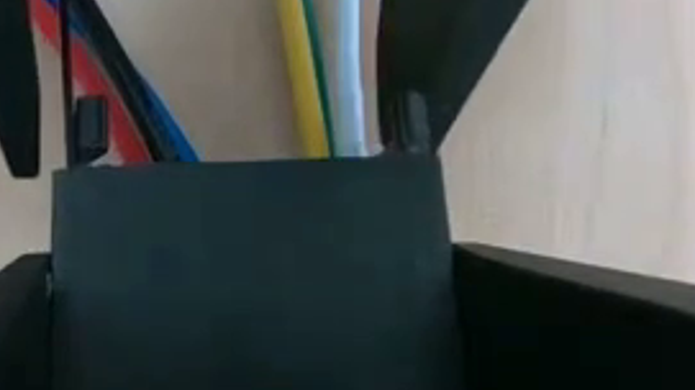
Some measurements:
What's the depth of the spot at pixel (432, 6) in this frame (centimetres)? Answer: 11.5
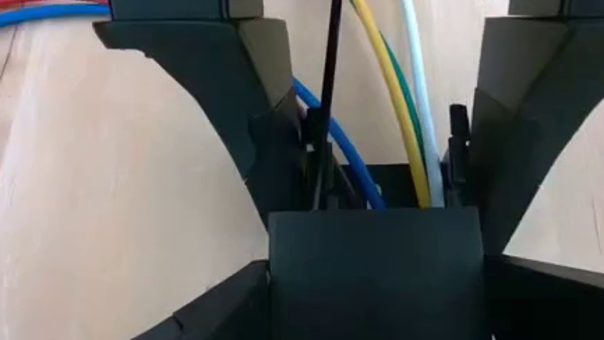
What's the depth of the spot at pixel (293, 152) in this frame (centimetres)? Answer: 11.8
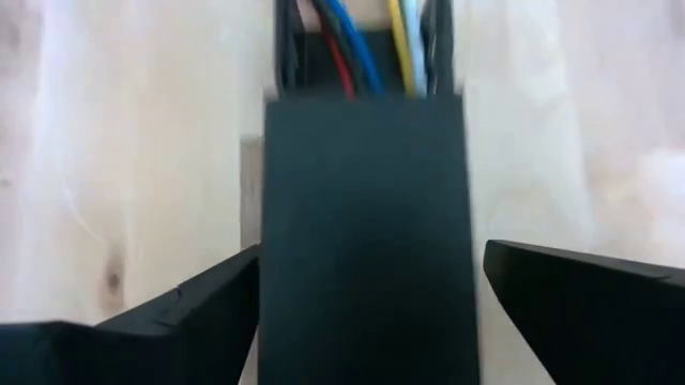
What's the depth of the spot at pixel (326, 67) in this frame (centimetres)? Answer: 13.9
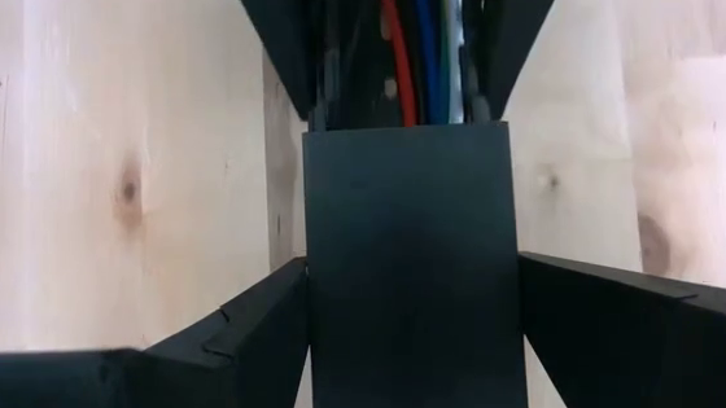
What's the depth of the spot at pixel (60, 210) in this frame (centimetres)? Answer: 15.5
